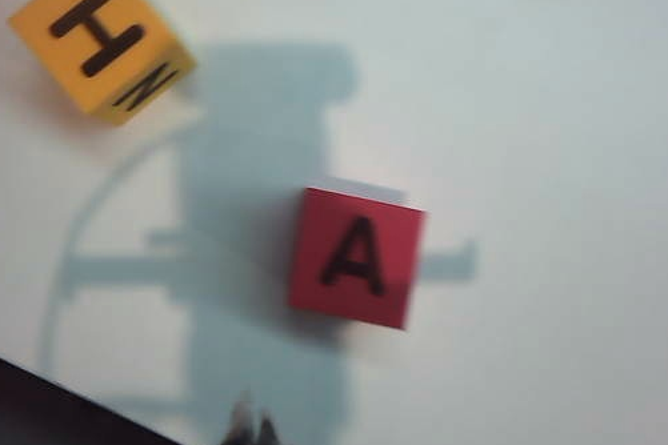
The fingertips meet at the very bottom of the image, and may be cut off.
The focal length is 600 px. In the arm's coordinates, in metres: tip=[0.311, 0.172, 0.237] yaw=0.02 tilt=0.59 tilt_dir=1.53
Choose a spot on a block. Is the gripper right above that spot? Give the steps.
Block: pixel (356, 259)
Where the gripper would land: (281, 285)
Gap right in the picture: about 0.031 m
Gap up in the picture: about 0.017 m
Picture right, in the arm's axes = (cos(yaw), sin(yaw)) = (cos(0.02), sin(0.02)) = (1.000, 0.020)
Picture up, in the arm's axes = (-sin(yaw), cos(yaw)) = (-0.020, 1.000)
Move = gap right * picture right + gap up * picture up = 0.031 * (1.000, 0.020) + 0.017 * (-0.020, 1.000) = (0.031, 0.018) m
New position = tip + move = (0.311, 0.172) + (0.031, 0.018) = (0.342, 0.190) m
Distance to move = sqrt(0.031^2 + 0.018^2) = 0.036 m
Lined up (within 0.02 m)? 0.036 >= 0.02, so no
